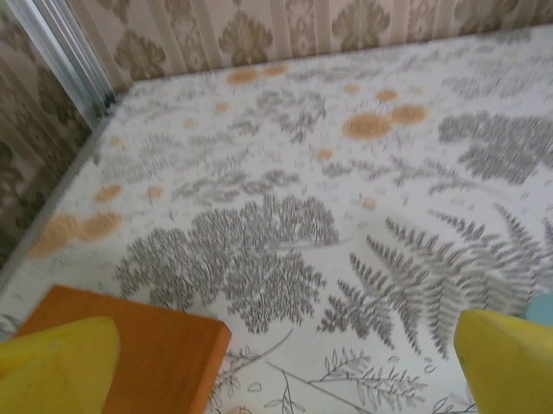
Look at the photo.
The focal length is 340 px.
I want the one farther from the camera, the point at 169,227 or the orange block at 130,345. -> point at 169,227
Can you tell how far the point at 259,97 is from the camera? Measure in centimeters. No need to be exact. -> 37
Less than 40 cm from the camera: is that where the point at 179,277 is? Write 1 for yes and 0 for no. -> 1
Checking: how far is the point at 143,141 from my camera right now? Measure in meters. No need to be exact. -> 0.34
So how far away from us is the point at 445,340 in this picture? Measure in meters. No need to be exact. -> 0.17
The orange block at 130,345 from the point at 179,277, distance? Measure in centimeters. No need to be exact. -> 5
